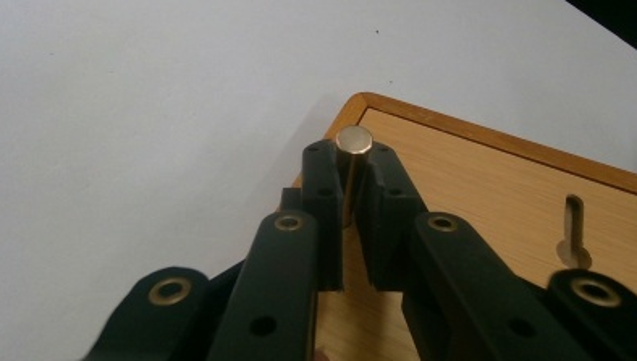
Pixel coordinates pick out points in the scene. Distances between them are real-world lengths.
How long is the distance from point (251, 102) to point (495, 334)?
12.6 cm

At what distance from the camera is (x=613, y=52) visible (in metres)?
0.289

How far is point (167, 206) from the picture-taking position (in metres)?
0.119

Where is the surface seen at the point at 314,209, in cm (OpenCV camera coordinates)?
(-0.1, 0.7, 8.0)

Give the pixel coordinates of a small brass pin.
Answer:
[354,143]

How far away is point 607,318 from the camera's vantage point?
5.1 centimetres

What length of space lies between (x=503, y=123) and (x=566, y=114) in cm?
6.2

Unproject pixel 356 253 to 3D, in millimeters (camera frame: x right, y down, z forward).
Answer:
(11, 20, 97)

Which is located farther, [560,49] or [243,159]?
[560,49]

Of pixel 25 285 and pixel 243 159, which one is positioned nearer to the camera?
pixel 25 285

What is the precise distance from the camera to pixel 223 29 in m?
0.162

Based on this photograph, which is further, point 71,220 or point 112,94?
point 112,94

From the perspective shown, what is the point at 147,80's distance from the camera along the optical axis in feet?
0.452

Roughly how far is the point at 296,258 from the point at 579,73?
291 millimetres

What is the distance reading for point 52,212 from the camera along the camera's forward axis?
107 millimetres

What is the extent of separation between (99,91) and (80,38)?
0.088 feet

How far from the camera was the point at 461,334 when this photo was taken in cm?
5.3

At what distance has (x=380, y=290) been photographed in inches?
3.26
